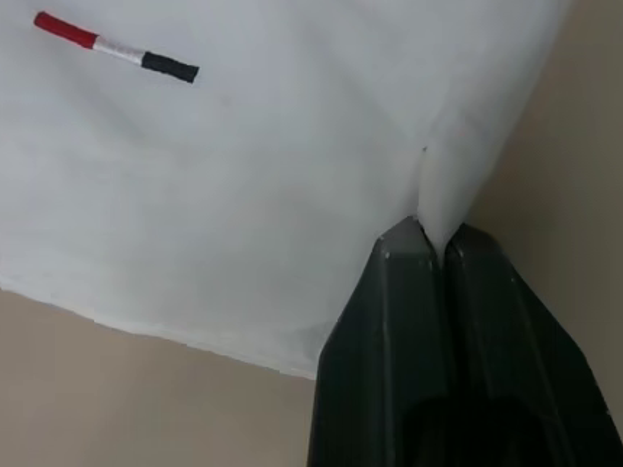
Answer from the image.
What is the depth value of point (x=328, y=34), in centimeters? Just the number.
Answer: 9.2
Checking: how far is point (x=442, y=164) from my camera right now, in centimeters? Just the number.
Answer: 8.6
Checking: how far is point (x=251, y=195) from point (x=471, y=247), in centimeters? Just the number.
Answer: 4.0
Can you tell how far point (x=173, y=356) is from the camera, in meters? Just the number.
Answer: 0.102
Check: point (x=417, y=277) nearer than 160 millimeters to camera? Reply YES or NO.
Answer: YES
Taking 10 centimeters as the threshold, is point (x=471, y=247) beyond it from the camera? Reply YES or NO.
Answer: NO
